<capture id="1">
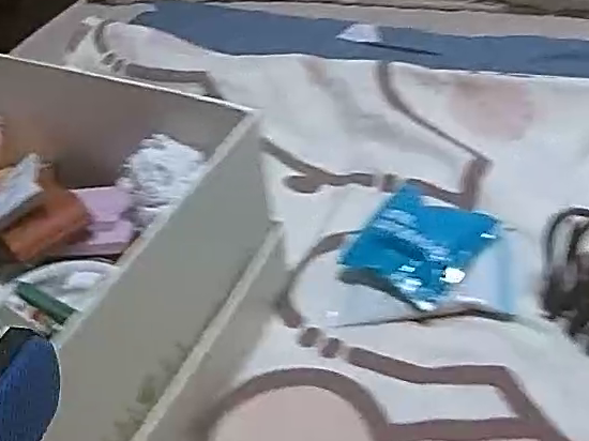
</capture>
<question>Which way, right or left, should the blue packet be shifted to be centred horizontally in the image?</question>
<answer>left</answer>
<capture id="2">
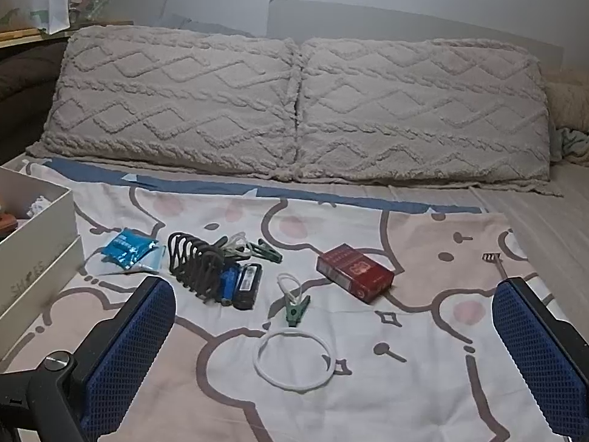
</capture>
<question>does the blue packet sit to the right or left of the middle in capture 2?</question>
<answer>left</answer>
